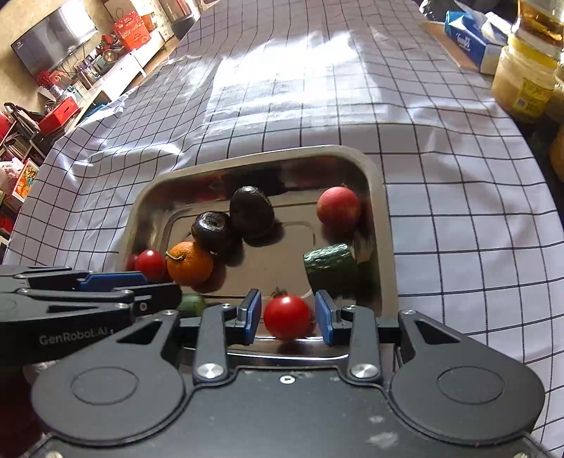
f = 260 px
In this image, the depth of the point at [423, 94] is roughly 0.270 m.
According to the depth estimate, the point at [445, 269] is 0.186 m from the camera.
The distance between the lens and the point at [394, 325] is 0.083 m.
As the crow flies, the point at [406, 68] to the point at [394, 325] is 0.372 m.
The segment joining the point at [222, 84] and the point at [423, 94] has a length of 0.294 m.
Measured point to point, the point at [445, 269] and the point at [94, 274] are 0.270 m apart.
